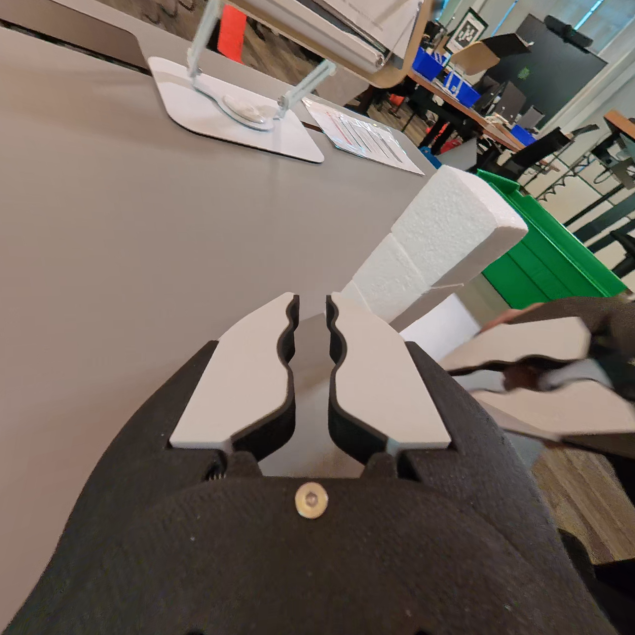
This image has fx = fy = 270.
Q: Checking: how far is the spot at pixel (30, 62) from the spot at pixel (513, 274) in centimetres?
A: 64 cm
Q: the white foam block at (444, 230) or the white flat-based stand at (210, 108) nearer to camera
A: the white foam block
Q: Would you say the plain grey bench at (140, 220) is behind the green plastic bin at (552, 258), depth-wise, from the camera's view?
A: no
Q: which of the spot at pixel (62, 467) and the spot at pixel (30, 62) does the camera see from farther away
A: the spot at pixel (30, 62)
Q: Figure out whether the spot at pixel (605, 78) or the spot at pixel (513, 274) is nearer the camera.
A: the spot at pixel (513, 274)
